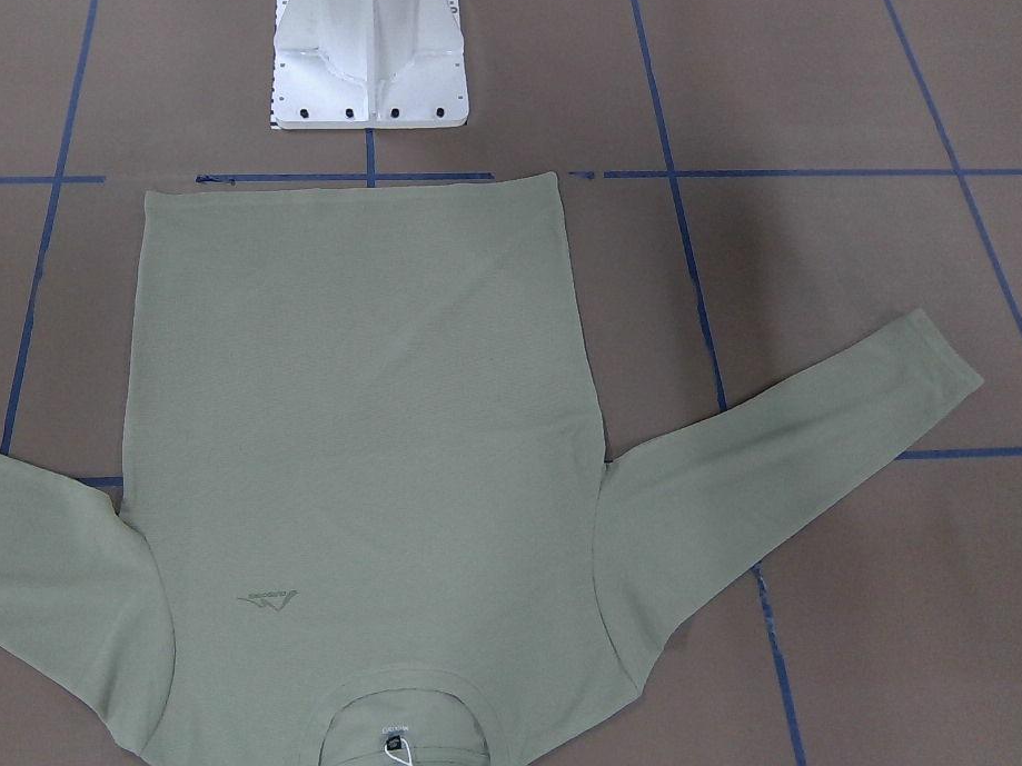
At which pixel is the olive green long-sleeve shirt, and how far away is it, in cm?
(359, 508), 81.0 cm
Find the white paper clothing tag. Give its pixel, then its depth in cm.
(397, 748), 71.7 cm
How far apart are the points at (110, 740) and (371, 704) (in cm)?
24.3
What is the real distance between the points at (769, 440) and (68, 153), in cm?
93.0
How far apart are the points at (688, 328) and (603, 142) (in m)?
0.293
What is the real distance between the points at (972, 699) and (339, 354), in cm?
73.8
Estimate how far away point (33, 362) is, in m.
0.873
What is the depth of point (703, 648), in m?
0.772
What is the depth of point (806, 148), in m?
1.063
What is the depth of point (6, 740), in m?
0.711
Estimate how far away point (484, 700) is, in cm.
74.0
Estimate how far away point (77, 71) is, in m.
1.058
